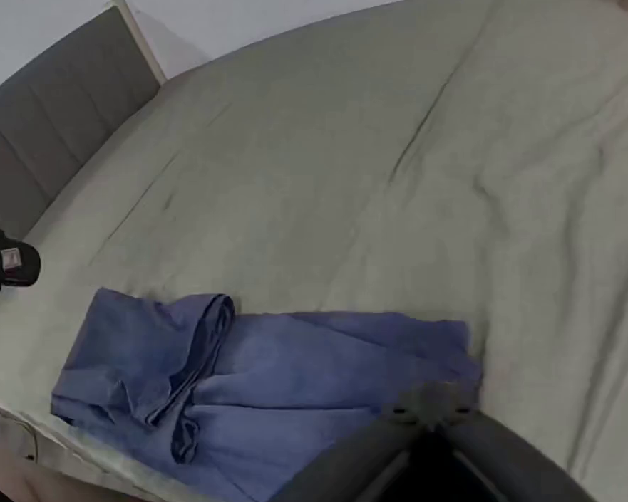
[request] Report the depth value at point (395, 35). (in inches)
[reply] 29.8 in.
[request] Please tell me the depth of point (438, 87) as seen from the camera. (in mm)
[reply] 529 mm.
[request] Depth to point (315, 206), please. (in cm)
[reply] 45.0 cm.
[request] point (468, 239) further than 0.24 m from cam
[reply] Yes.
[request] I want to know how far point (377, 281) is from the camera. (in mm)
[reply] 341 mm.
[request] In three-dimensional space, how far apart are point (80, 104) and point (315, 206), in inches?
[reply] 42.2 in.
